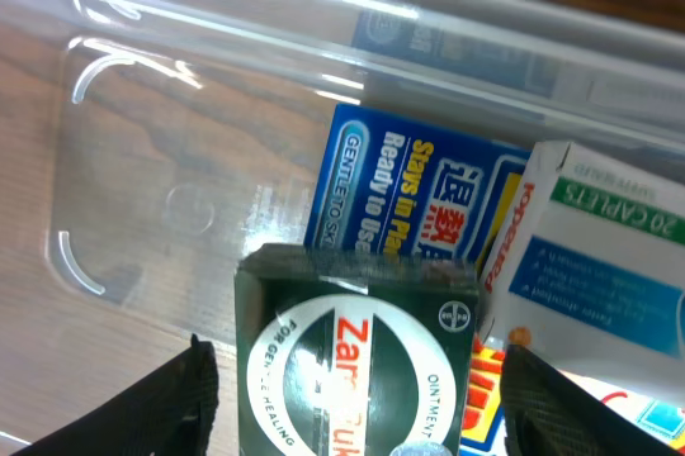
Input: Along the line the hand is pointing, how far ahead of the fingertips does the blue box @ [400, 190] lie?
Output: approx. 39mm
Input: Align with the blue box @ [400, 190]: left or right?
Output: right
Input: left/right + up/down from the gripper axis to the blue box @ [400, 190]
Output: 12mm right and 32mm up
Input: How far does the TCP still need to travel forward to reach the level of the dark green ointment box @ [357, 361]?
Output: approx. 7mm
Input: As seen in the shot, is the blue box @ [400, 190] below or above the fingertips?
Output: above
